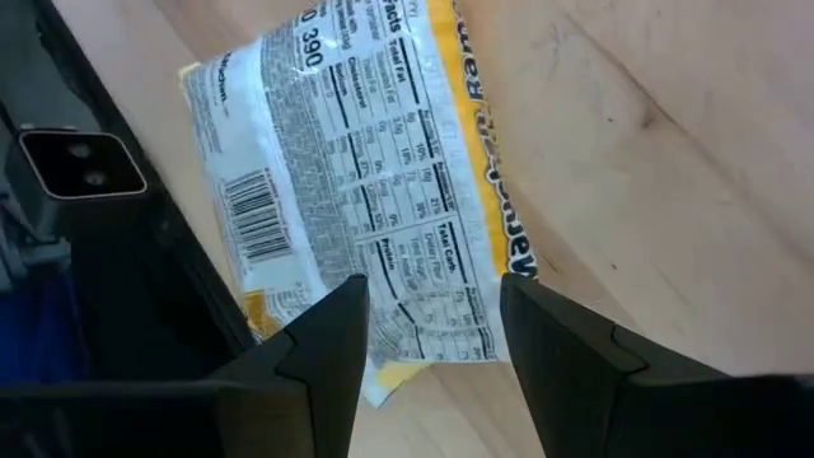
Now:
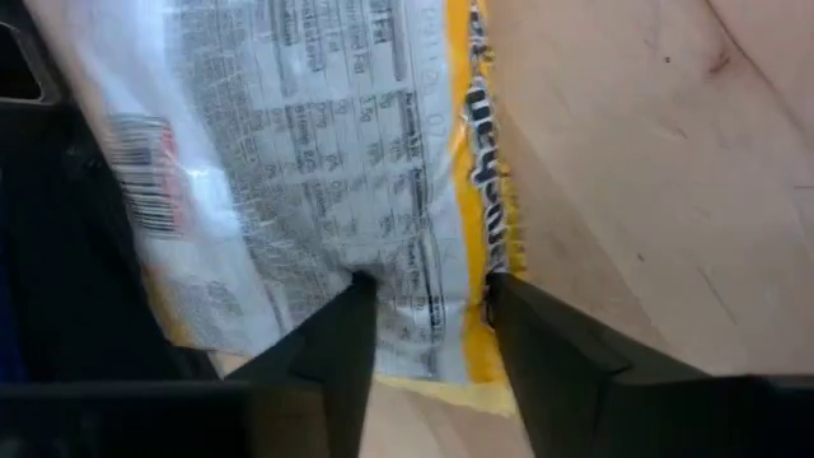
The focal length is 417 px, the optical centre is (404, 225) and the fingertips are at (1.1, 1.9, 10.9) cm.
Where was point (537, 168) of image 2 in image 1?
[528, 208]
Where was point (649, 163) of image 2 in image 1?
[610, 196]
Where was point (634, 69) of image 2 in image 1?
[587, 129]
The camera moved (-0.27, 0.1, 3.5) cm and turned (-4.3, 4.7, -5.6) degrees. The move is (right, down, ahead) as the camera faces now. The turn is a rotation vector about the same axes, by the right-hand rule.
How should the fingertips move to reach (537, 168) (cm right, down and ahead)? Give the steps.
In image 1: (528, 208)
Lens distortion: small
With the camera's turn undone = (528, 208) rotated by (4.3, -4.7, 5.6) degrees = (495, 188)
Parallax in x = 495 - 537 = -42 px
Pixels from centre = 495 - 404 = 91 px
Depth = (focal length * move right - pixels from centre * move ahead) / parallax = (417 * (-0.27) - 91 * 3.5) / (-42) = (-112.59 - 318.5) / (-42) = -431.09 / (-42) = 10.3 cm
Right of the camera = (x - centre x) * depth / focal length = (537 - 404) * 10.3 / 417 = 3.3 cm
Down from the camera = (y - centre y) * depth / focal length = (168 - 225) * 10.3 / 417 = -1.4 cm
Offset = (right, down, depth) - fingertips = (3.3, -1.4, 10.3) - (1.1, 1.9, 10.9) = (2.2, -3.3, -0.6) cm
Would closing now pinch that exact spot? no
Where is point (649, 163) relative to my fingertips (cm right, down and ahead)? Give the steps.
In image 1: (610, 196)
Lens distortion: small
With the camera's turn undone = (610, 196) rotated by (4.3, -4.7, 5.6) degrees = (573, 184)
Parallax in x = 573 - 649 = -76 px
Pixels from centre = 573 - 404 = 169 px
Depth = (focal length * move right - pixels from centre * move ahead) / parallax = (417 * (-0.27) - 169 * 3.5) / (-76) = (-112.59 - 591.5) / (-76) = -704.09 / (-76) = 9.3 cm
Right of the camera = (x - centre x) * depth / focal length = (649 - 404) * 9.3 / 417 = 5.5 cm
Down from the camera = (y - centre y) * depth / focal length = (163 - 225) * 9.3 / 417 = -1.4 cm
Offset = (right, down, depth) - fingertips = (5.5, -1.4, 9.3) - (1.1, 1.9, 10.9) = (4.4, -3.3, -1.6) cm
Would closing now pinch that exact spot? no
